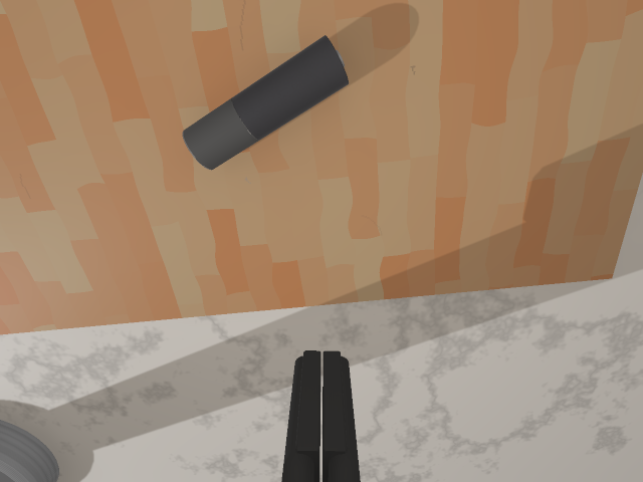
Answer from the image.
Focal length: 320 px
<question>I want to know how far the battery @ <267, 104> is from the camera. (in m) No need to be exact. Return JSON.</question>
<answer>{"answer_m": 0.12}</answer>
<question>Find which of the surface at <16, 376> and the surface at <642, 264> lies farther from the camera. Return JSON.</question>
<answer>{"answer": "surface at <16, 376>"}</answer>
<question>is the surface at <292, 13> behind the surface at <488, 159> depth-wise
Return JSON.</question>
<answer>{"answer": false}</answer>
